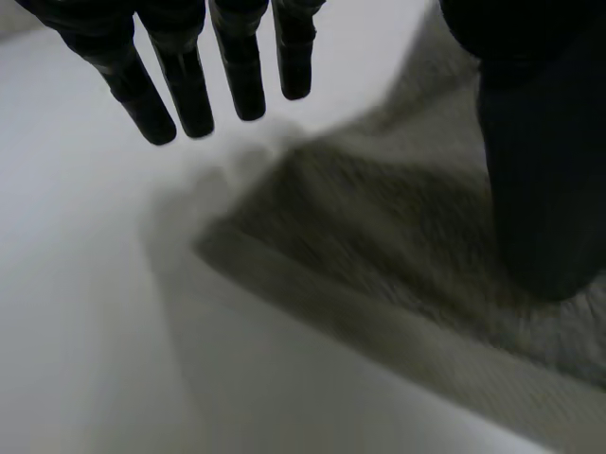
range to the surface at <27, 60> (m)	0.46
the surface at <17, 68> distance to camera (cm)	45
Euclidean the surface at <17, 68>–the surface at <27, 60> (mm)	21
